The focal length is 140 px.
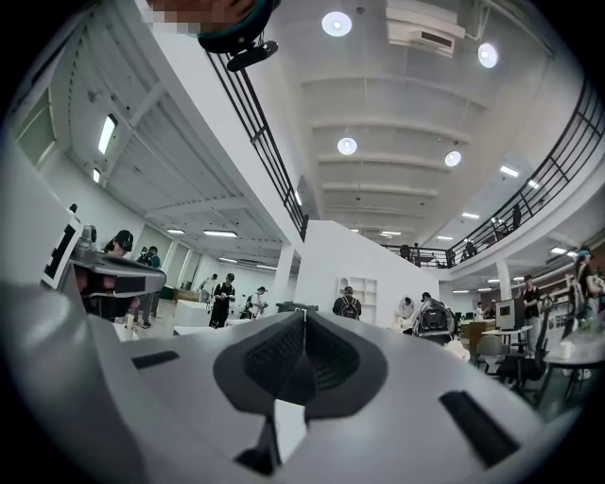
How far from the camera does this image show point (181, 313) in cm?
318.7

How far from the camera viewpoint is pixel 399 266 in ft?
12.01

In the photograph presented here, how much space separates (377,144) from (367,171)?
1.33 metres

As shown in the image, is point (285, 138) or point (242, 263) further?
point (242, 263)

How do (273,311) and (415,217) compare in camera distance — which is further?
(415,217)

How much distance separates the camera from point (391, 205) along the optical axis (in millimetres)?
6905

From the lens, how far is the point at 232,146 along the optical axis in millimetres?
1348

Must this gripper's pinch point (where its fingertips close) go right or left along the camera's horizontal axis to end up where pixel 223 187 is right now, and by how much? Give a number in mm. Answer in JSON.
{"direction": "left", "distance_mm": 1453}

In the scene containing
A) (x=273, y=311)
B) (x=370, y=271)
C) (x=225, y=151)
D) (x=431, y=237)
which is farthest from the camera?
(x=431, y=237)

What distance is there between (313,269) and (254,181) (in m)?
2.99

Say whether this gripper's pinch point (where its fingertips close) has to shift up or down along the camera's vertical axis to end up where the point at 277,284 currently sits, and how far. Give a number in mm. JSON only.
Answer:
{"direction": "down", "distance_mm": 944}

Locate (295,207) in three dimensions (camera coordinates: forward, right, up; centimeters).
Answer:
(415.2, -30.9, 100.5)

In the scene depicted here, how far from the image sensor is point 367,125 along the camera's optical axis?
12.654 ft

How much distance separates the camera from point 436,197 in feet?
18.07

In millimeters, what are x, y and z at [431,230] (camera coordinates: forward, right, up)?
(6791, 7387, 660)

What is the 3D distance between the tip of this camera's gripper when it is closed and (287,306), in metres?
2.65

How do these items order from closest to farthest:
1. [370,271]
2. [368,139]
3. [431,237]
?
[370,271]
[368,139]
[431,237]

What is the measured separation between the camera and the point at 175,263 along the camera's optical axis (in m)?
5.48

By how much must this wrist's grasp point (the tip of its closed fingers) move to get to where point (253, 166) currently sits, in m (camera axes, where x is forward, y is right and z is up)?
(1.702, -0.724, 1.101)

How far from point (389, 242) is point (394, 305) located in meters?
7.05

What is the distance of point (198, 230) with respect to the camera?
436.3 cm

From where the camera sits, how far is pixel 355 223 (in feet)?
29.76

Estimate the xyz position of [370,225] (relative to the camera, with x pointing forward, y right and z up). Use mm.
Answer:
(8944, 4246, 1055)

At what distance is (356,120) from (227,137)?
461.4 centimetres

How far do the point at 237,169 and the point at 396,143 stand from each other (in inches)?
224.01

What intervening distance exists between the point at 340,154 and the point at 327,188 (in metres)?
1.88

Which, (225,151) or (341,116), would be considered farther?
(341,116)
